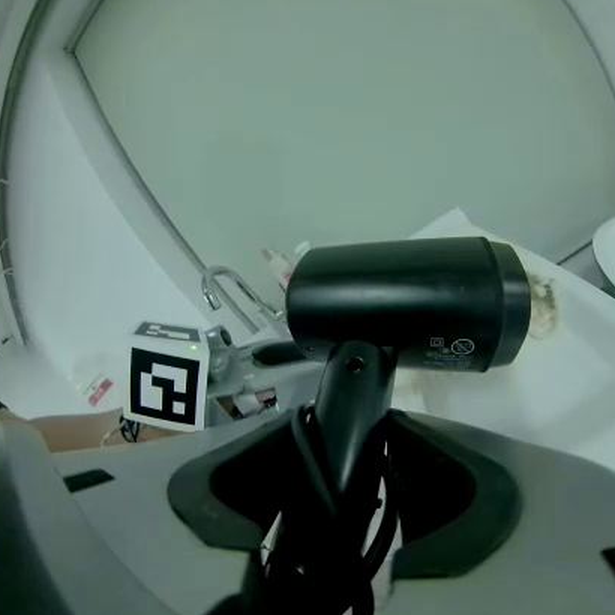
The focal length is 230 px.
Input: narrower than 1 inch, the barrel? Write 1 for yes and 0 for no.
Output: 0
Input: Tell me the distance between the camera and the barrel.
Output: 4.0 inches
